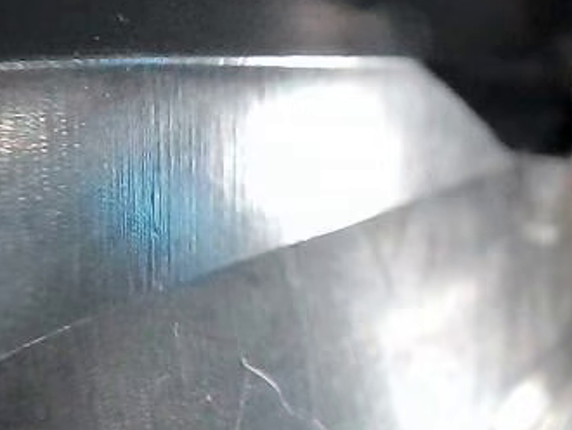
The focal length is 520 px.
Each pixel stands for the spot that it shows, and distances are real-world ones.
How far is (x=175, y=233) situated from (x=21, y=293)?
18 mm

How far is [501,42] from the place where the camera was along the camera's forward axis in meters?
0.095

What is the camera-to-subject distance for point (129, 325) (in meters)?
0.075

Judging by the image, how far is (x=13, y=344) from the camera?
0.069m

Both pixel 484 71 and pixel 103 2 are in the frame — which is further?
pixel 484 71

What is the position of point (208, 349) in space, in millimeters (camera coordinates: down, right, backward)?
(19, -10, -78)

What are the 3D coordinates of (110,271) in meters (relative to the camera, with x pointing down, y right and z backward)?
(0.007, -0.022, -0.073)

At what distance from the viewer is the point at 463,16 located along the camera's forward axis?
0.086m

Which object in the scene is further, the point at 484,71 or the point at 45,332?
the point at 484,71

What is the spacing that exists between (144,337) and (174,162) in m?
0.024

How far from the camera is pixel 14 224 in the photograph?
2.72 inches

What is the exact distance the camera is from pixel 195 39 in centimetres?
7.5

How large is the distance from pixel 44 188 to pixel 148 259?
0.59 inches

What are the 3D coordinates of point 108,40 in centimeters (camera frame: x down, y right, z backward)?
(-2.2, -2.2, -7.1)

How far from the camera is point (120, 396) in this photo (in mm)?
72

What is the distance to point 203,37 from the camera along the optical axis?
0.247 ft

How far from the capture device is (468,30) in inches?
3.51

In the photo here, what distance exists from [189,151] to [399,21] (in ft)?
0.128

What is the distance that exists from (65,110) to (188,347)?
0.114ft

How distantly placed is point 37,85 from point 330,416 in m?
0.061
